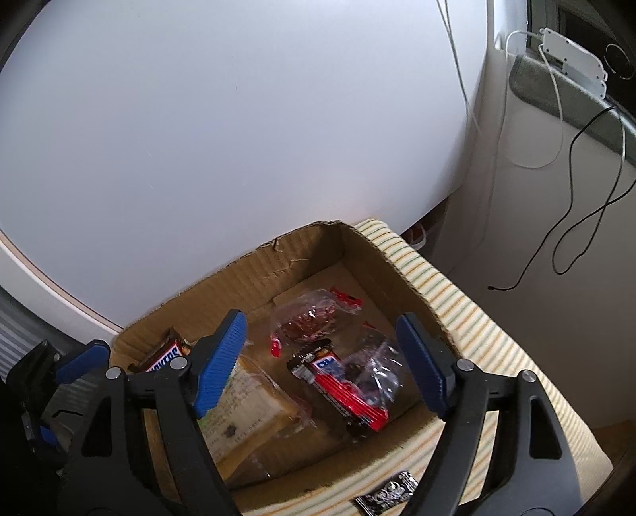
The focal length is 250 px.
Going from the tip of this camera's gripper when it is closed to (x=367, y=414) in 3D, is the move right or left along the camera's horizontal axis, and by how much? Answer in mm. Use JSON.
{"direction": "right", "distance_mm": 28}

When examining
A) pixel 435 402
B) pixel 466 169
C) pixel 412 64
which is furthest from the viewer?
pixel 466 169

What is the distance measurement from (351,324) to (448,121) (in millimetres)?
318

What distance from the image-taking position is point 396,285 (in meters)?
0.171

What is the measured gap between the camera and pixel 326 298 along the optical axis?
7.14 inches

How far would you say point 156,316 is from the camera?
0.178m

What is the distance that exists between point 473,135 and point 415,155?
0.191 m

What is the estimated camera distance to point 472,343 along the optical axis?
17.6cm

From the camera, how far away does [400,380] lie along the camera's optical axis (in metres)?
0.136

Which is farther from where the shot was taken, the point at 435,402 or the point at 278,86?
the point at 278,86

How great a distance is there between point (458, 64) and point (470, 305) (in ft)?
1.020

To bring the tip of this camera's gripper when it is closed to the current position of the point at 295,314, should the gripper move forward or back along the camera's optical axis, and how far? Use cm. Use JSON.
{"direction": "forward", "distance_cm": 4.6}

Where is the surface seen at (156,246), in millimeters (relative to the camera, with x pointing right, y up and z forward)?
(-129, 3, 165)

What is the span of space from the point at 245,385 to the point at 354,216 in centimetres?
23.0

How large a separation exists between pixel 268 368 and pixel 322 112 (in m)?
0.224

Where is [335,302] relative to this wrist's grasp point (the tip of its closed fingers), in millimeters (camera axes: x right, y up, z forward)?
(11, -2, 49)

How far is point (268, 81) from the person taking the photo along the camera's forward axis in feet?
0.455

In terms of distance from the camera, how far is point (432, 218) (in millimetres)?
574

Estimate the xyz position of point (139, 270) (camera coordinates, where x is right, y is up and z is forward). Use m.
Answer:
(-0.150, -0.016, 0.164)

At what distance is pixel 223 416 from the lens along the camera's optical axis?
130 millimetres

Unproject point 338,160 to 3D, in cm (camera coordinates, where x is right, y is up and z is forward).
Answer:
(1.9, 8.8, 22.7)

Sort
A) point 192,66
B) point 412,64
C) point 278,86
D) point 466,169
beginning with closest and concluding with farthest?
point 192,66, point 278,86, point 412,64, point 466,169

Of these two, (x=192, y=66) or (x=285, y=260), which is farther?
(x=285, y=260)

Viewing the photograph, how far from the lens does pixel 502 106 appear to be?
274 millimetres

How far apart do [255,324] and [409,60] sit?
1.024 ft

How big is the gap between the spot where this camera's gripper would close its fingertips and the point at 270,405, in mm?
69

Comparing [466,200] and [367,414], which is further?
[466,200]
